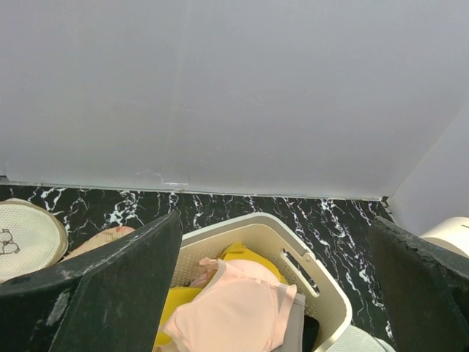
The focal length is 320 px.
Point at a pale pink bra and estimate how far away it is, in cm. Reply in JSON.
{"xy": [232, 319], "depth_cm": 45.2}
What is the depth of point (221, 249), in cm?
61.2
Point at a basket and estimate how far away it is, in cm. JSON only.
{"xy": [256, 229], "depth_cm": 63.1}
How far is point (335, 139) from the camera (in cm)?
92.1
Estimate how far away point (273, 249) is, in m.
0.642
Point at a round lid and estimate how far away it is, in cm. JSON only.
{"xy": [19, 232], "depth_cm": 59.3}
